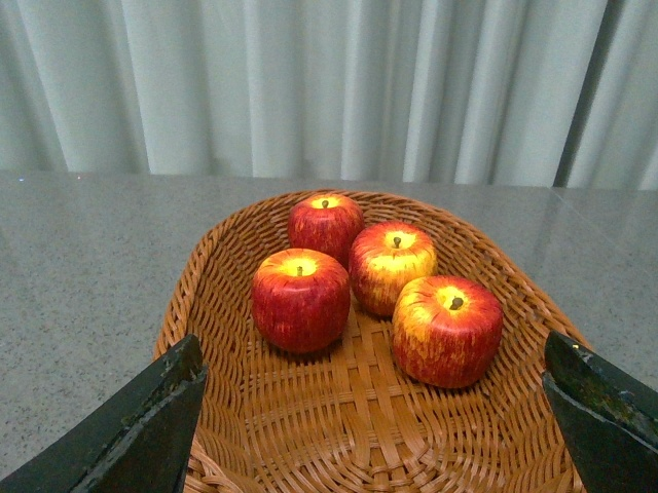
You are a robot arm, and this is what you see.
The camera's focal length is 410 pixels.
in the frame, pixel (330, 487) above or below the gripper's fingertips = below
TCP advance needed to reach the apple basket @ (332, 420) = 9 cm
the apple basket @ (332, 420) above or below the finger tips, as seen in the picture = below
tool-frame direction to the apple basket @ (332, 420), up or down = down
